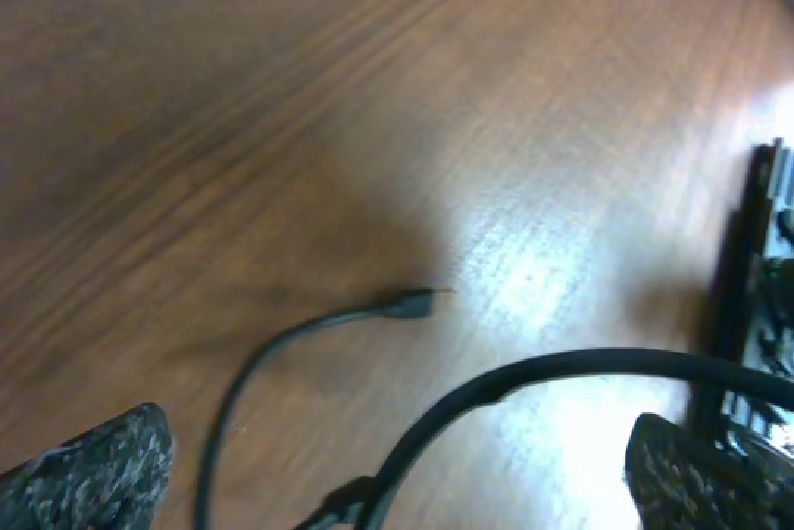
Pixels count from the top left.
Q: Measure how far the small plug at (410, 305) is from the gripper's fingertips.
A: 15.4 cm
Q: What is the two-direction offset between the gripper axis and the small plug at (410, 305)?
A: right 0.2 cm; down 5.6 cm
